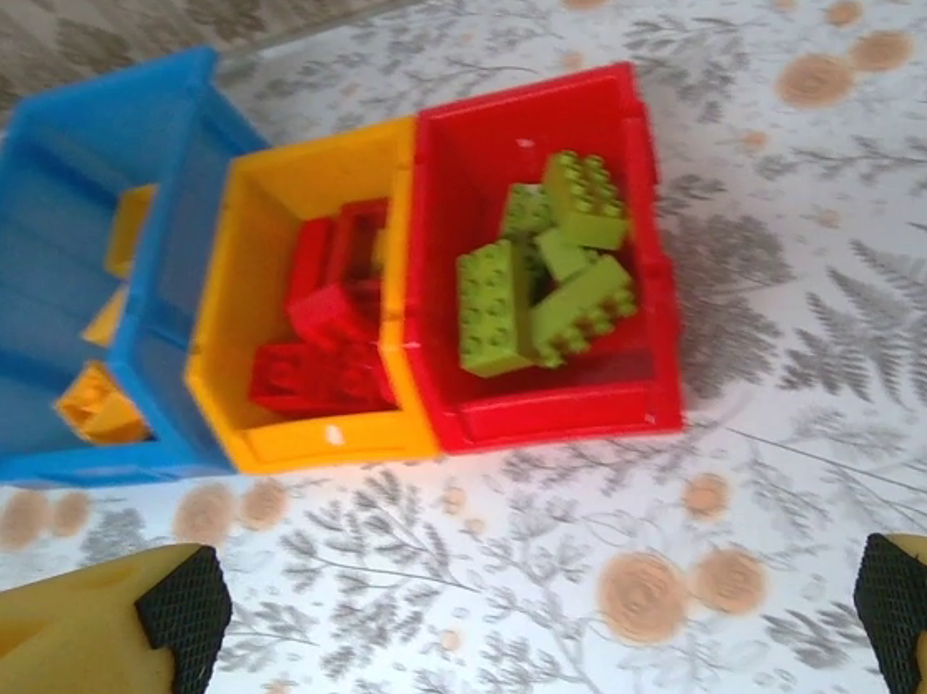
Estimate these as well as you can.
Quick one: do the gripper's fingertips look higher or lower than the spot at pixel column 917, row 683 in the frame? higher
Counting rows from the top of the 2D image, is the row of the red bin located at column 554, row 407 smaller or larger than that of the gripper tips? smaller
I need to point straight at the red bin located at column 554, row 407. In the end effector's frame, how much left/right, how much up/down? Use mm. right 10 mm, down 92 mm
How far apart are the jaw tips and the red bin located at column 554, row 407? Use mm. 210 mm
